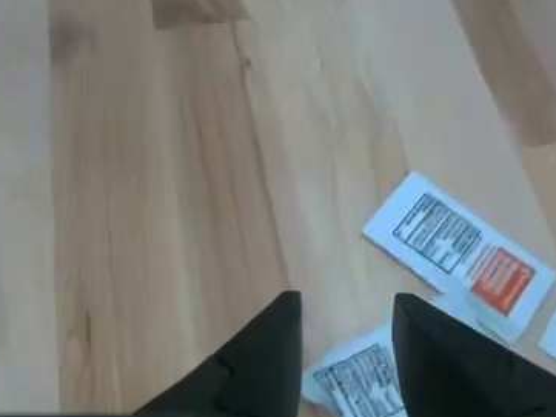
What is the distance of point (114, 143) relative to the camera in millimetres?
191

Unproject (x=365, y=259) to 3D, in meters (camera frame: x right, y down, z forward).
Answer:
(0.031, 0.018, 0.173)

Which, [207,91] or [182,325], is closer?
[182,325]

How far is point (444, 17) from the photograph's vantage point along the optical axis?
0.217 meters

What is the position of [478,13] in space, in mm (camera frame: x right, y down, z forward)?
(88, -86, 219)

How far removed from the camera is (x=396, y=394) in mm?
153

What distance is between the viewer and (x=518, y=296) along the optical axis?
167mm

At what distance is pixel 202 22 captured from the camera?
215 mm

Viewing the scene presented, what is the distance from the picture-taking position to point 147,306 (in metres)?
0.166

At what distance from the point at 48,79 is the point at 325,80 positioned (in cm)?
11.0

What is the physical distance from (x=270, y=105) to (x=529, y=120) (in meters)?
0.103

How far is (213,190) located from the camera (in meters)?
0.183

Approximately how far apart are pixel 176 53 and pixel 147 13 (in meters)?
0.026

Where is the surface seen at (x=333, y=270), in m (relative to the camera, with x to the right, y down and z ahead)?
(0.019, 0.021, 0.171)

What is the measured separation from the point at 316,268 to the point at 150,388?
6.6 centimetres

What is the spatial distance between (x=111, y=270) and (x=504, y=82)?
17.0 centimetres

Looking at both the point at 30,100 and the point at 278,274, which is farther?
the point at 30,100

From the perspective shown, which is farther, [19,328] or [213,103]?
[213,103]

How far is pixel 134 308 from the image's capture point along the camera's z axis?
16.6 cm

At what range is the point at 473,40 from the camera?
21.2cm

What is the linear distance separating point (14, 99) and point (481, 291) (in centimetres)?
18.8
